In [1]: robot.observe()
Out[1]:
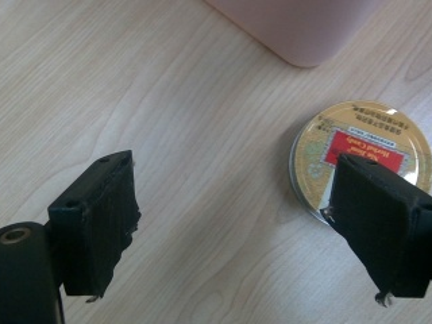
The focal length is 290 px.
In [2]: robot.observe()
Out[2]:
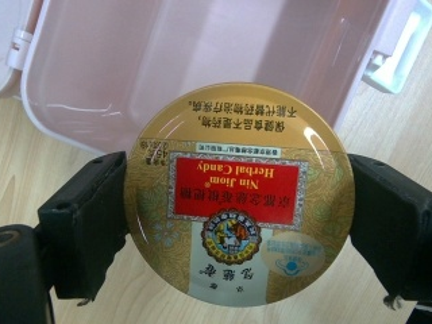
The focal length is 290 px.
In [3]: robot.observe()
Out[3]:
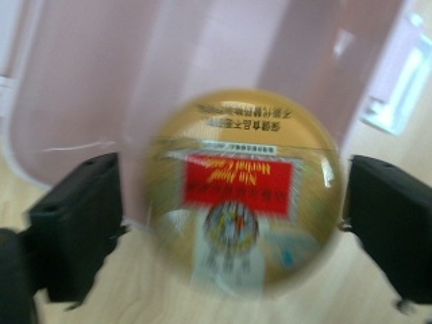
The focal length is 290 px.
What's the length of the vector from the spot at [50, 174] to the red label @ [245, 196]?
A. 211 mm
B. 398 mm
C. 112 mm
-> C
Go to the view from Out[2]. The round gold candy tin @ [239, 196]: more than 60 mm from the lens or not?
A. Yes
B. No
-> A
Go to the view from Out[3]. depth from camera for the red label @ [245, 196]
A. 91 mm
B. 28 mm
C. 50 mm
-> A
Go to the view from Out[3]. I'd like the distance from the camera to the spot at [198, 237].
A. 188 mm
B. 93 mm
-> B
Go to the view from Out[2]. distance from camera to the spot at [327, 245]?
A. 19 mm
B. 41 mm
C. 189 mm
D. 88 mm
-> D
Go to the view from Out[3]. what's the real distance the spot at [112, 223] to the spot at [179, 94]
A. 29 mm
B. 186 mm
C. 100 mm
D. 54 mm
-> B
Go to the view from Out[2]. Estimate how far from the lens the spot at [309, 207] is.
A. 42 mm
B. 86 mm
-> B
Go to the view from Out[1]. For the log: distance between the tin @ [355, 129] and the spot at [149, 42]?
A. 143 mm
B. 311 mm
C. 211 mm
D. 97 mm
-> A
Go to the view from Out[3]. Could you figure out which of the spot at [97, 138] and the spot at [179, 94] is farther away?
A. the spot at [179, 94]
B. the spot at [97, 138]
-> A
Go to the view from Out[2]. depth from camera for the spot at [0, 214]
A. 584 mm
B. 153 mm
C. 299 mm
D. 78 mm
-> C
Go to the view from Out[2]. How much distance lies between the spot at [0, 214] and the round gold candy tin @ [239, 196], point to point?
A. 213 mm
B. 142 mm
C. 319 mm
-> C
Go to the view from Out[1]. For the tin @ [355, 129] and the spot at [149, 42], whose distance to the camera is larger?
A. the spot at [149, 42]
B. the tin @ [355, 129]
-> A
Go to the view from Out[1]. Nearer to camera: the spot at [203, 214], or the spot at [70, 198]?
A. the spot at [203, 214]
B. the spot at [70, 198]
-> B
